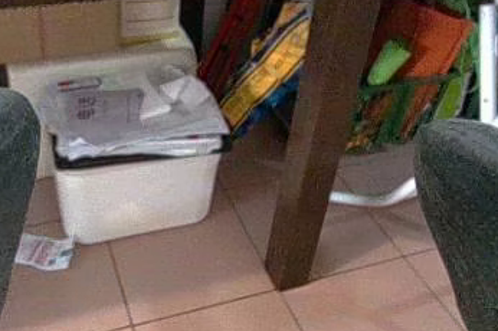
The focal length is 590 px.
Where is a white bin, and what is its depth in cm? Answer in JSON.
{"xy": [115, 200], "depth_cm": 105.2}
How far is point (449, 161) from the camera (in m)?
0.092
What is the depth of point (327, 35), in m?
0.754
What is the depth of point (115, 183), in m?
1.024
